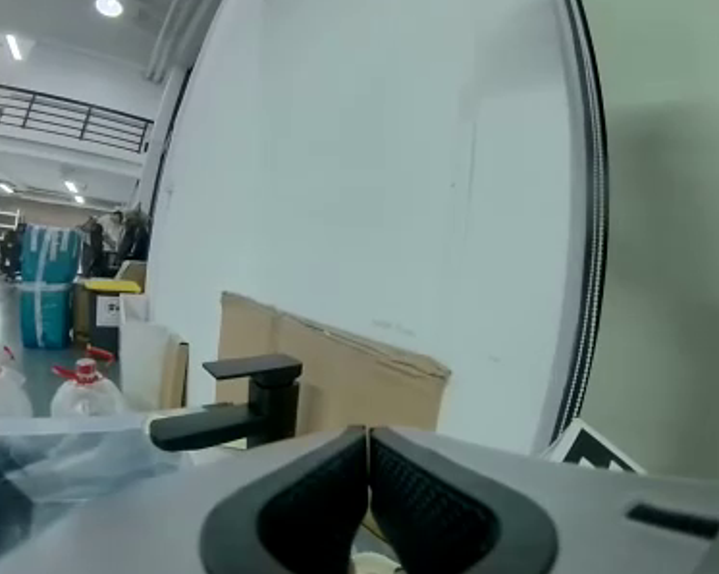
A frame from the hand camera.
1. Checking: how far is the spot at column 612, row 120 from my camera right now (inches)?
13.0 in.
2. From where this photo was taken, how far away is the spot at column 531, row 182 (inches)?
8.7 in.
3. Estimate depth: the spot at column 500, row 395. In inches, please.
8.9 in.
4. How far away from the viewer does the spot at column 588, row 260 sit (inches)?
13.9 in.
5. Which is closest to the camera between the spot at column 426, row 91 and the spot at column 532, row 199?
The spot at column 532, row 199.
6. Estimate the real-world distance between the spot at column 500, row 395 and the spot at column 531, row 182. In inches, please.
7.4 in.
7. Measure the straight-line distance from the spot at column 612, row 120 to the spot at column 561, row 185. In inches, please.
12.6 in.
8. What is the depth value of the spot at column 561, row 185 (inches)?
7.9 in.
